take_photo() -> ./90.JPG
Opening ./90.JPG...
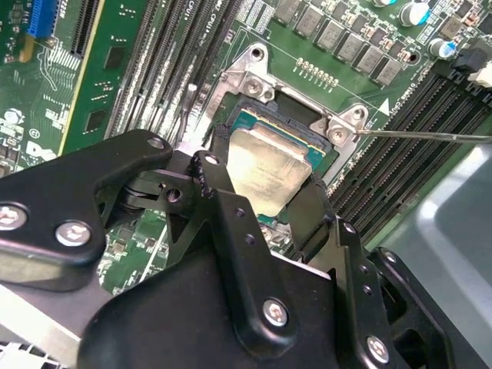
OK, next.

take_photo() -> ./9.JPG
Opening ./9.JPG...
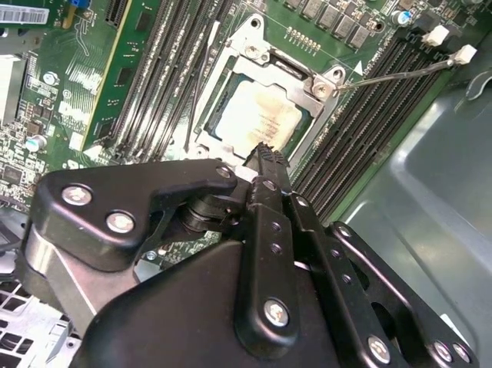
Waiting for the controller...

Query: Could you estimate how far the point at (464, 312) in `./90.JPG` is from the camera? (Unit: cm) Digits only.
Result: 12.6
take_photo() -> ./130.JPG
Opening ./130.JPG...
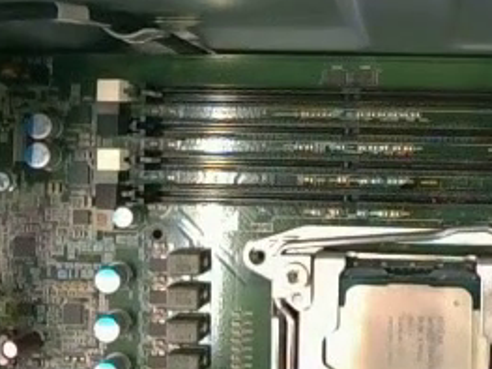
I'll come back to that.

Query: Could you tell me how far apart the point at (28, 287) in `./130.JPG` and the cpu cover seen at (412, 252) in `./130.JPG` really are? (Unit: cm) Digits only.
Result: 12.2
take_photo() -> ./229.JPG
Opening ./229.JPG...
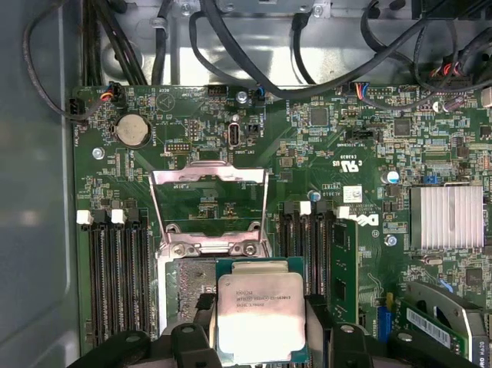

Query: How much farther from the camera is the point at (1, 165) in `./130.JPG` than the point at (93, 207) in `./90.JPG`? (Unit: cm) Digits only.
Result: 18.3
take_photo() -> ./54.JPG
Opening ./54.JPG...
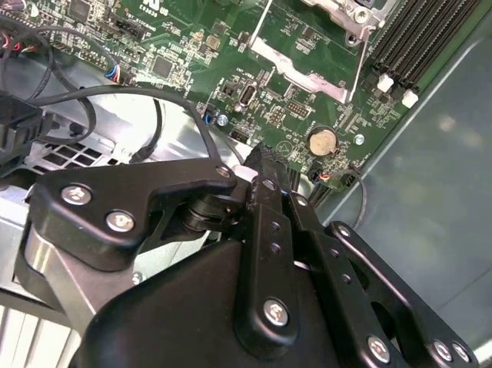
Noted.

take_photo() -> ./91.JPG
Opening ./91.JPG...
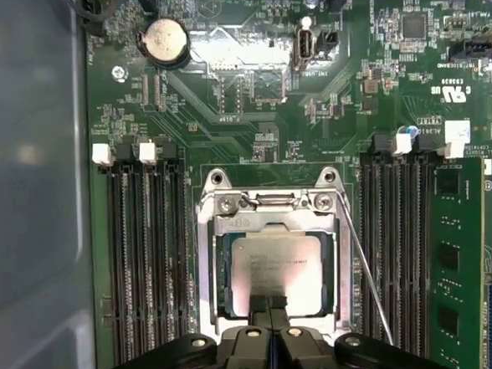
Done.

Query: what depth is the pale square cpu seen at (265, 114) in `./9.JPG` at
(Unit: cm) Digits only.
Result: 18.3
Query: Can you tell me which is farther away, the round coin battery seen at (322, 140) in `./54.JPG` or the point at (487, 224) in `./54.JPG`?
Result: round coin battery seen at (322, 140) in `./54.JPG`
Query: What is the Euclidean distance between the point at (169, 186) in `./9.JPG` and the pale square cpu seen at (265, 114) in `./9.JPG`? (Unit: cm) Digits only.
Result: 10.9
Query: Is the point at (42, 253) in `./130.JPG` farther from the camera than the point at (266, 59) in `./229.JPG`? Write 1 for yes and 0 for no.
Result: 1
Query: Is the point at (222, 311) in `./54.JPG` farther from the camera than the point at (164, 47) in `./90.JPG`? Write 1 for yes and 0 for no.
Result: 0
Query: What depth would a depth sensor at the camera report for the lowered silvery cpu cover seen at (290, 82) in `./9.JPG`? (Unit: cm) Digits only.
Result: 17.7
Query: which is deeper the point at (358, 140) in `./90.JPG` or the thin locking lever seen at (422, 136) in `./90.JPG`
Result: point at (358, 140) in `./90.JPG`
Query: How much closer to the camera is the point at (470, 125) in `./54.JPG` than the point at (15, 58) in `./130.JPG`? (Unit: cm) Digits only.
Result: 7.8
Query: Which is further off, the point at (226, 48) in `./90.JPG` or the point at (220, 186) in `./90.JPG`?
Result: point at (226, 48) in `./90.JPG`
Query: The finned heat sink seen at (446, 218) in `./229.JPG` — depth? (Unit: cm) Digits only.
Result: 20.0
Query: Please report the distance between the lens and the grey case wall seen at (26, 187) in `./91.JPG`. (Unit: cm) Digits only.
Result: 12.0
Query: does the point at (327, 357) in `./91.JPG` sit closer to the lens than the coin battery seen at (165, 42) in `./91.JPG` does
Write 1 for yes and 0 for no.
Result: 1
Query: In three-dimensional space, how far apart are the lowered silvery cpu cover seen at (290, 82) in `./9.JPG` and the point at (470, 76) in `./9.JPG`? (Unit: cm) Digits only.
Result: 10.2
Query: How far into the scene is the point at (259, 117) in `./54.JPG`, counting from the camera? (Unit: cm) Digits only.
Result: 21.7
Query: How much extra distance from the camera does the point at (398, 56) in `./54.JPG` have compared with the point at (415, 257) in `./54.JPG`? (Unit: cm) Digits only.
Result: 3.8
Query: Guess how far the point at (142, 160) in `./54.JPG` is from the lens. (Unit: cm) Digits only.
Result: 24.3
